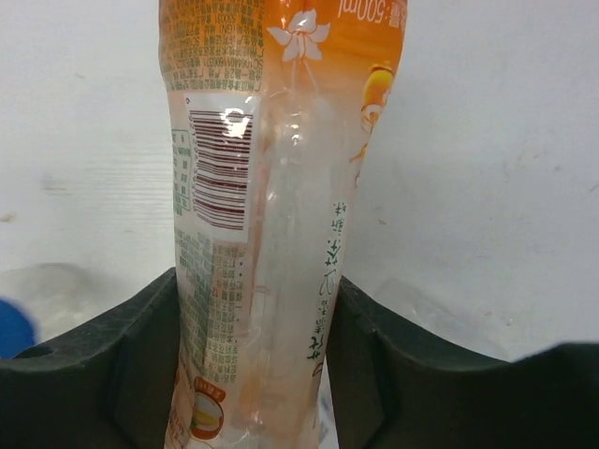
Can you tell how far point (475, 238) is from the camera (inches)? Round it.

That's 10 in.

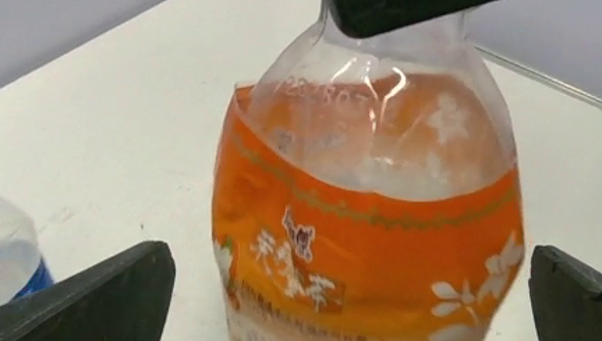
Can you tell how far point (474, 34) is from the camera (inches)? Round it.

That's 34 in.

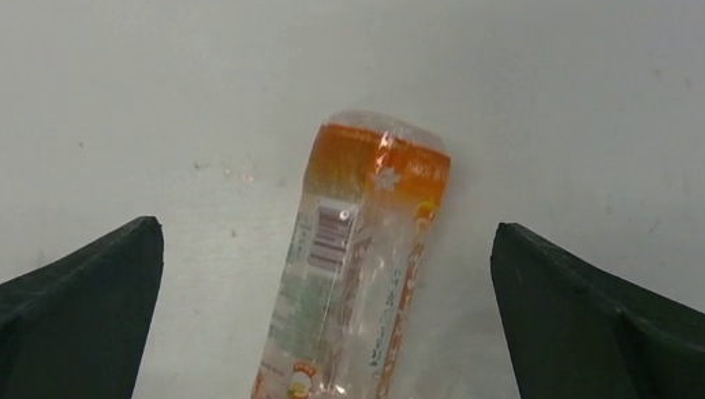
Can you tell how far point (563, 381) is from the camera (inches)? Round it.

That's 4 in.

